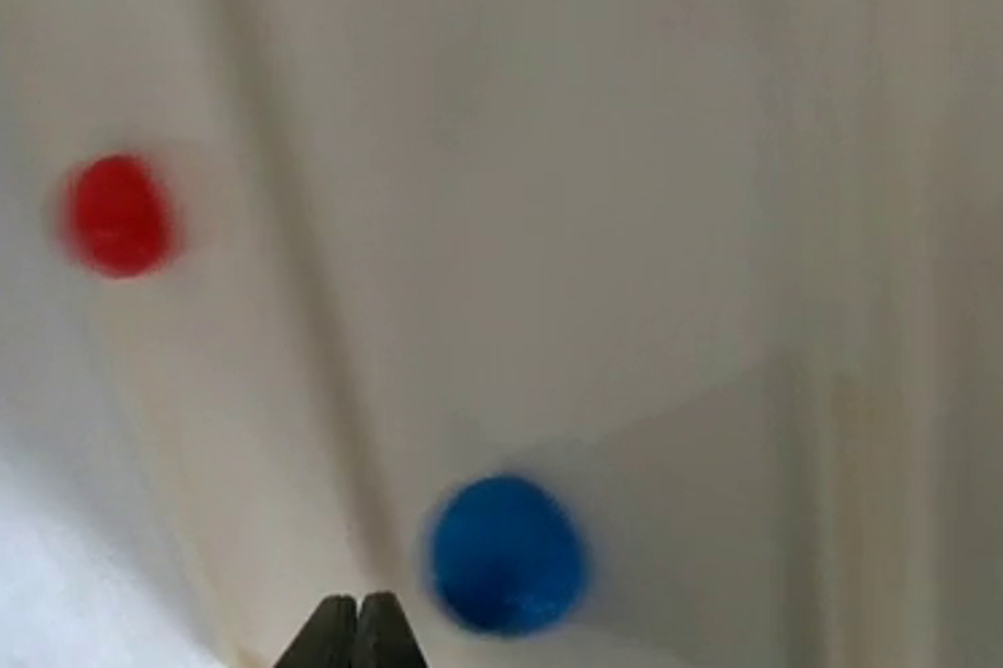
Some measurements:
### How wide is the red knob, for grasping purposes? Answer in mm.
17 mm

